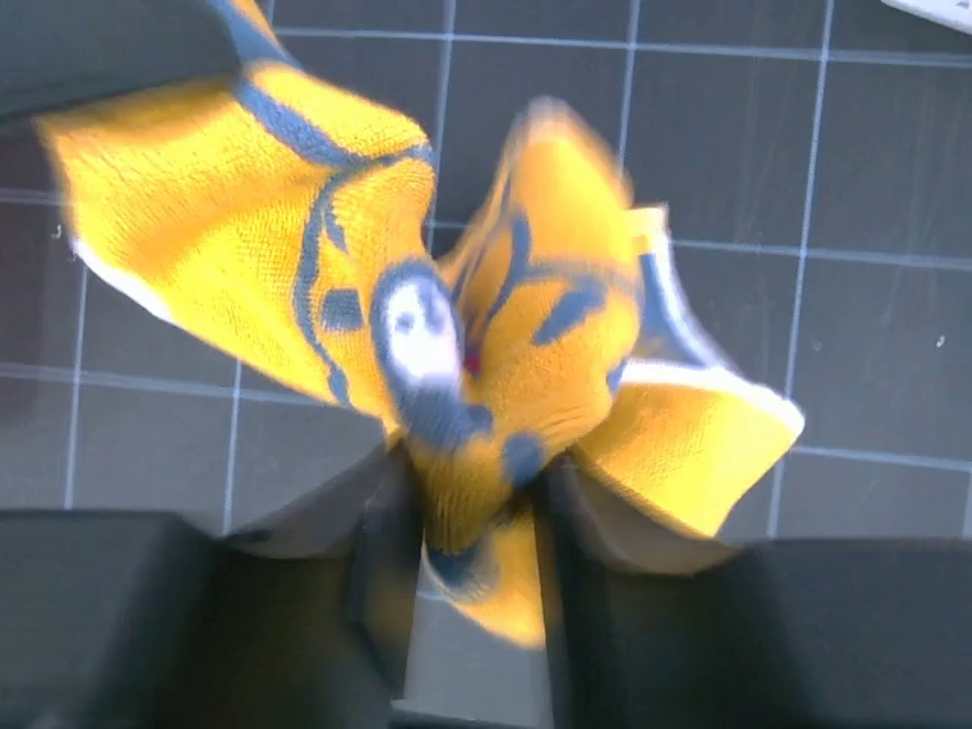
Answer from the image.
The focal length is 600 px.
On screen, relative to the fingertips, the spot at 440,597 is lower.
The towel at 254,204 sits 73mm from the gripper's fingertips.
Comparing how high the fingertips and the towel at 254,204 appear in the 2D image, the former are lower.
